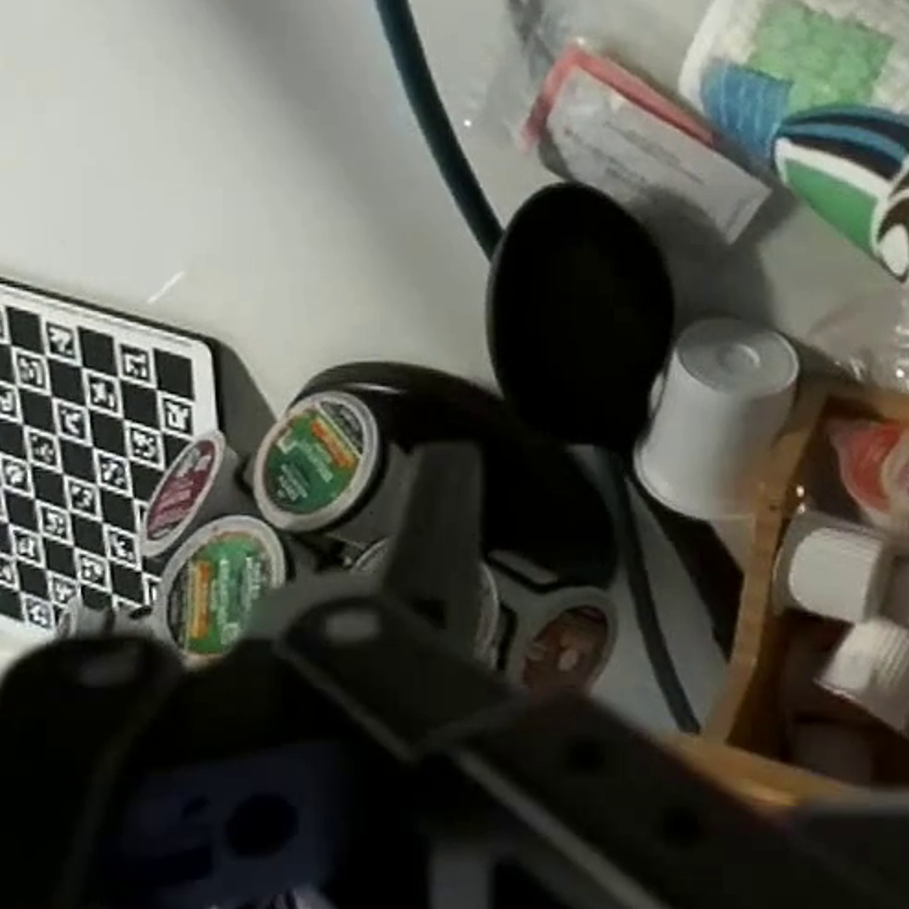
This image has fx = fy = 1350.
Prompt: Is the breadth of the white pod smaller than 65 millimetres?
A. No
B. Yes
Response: B.

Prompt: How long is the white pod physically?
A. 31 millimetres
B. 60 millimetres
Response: B.

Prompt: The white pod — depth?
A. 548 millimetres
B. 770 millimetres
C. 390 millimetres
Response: C.

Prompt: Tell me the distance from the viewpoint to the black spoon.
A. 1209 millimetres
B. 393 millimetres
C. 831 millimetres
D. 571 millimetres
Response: B.

